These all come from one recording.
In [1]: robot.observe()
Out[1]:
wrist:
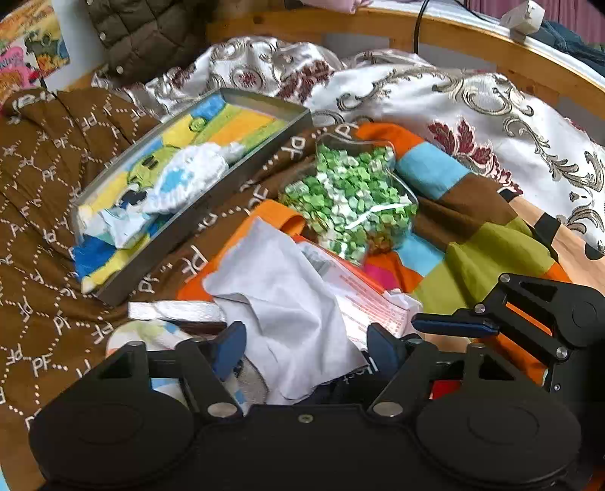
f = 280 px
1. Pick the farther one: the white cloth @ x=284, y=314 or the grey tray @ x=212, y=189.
The grey tray
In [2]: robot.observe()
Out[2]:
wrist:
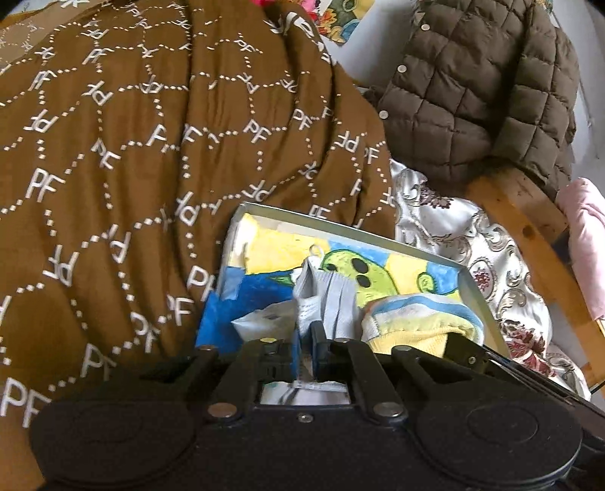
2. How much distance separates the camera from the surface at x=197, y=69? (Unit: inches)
Approximately 10.2 in
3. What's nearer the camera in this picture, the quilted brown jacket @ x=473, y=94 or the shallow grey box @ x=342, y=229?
The shallow grey box
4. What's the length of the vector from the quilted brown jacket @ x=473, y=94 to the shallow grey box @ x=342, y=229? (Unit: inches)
Approximately 19.8 in
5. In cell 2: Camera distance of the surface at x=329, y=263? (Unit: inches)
Approximately 13.5 in
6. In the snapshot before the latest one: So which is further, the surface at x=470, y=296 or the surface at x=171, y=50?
The surface at x=171, y=50
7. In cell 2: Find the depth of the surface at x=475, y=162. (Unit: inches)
Approximately 20.7 in
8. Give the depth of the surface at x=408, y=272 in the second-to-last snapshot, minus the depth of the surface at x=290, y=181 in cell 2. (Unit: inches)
-2.9 in
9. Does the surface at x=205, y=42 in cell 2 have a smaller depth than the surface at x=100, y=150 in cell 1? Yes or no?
Yes
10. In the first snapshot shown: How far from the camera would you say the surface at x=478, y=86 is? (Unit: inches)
Approximately 10.9 in
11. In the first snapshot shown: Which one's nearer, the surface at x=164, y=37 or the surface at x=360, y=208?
The surface at x=360, y=208
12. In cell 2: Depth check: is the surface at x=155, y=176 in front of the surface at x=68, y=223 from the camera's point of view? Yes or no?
No
